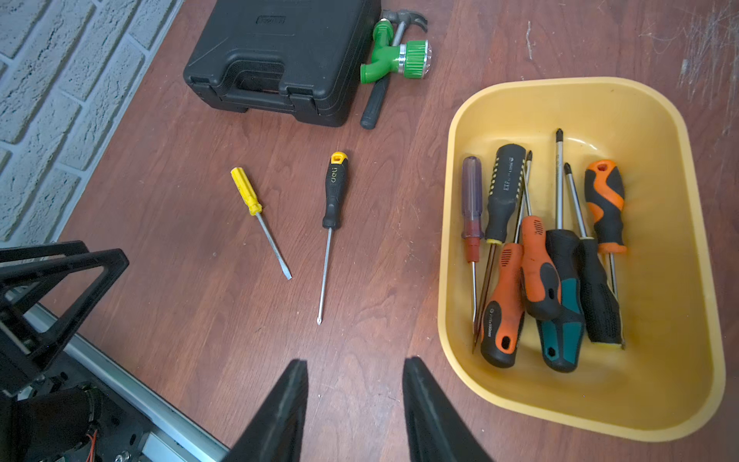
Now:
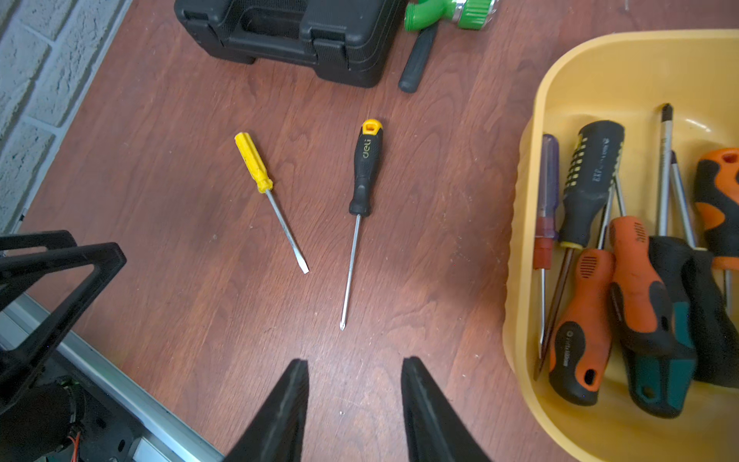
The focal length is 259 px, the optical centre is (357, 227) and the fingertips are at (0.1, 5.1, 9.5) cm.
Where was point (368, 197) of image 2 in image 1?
[338, 213]
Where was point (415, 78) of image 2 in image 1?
[373, 117]
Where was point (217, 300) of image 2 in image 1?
[216, 308]
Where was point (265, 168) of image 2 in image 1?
[255, 195]
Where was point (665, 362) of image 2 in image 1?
[559, 326]
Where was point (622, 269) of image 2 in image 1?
[525, 256]
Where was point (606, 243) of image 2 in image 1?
[519, 238]
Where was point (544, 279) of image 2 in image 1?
[474, 270]
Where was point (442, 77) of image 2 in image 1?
[394, 116]
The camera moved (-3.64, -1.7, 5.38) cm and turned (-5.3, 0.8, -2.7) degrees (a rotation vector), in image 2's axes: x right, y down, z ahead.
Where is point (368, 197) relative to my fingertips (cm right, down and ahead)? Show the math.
Same point in image 1: (338, 213)
Lens distortion: small
Without the rotation = (338, 213) rotated by (5.3, -0.8, 2.7) degrees = (335, 188)
Disparity in x = 335 − 368 = -33 px
Pixels from centre = 335 − 357 = -22 px
Depth = (focal length × move right − pixels from centre × move ahead) / disparity = (259 × (-3.64) − (-22) × 5.38) / (-33) = (-942.76 − (-118.36)) / (-33) = -824.4 / (-33) = 25.0 cm
Right of the camera ≈ 1.1 cm
Down from the camera ≈ -2.7 cm
Offset = (right, down, depth) − fingertips = (1.1, -2.7, 25.0) − (0.1, 5.1, 9.5) = (1.0, -7.8, 15.5) cm
Between the fingers? no
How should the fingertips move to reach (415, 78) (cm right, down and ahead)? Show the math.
Same point in image 1: (373, 117)
Lens distortion: small
Without the rotation = (373, 117) rotated by (5.3, -0.8, 2.7) degrees = (376, 88)
Disparity in x = 376 − 415 = -39 px
Pixels from centre = 376 − 357 = 19 px
Depth = (focal length × move right − pixels from centre × move ahead) / disparity = (259 × (-3.64) − 19 × 5.38) / (-39) = (-942.76 − 102.22) / (-39) = -1044.98 / (-39) = 26.8 cm
Right of the camera ≈ 6.0 cm
Down from the camera ≈ -14.4 cm
Offset = (right, down, depth) − fingertips = (6.0, -14.4, 26.8) − (0.1, 5.1, 9.5) = (5.9, -19.5, 17.3) cm
Between the fingers? no
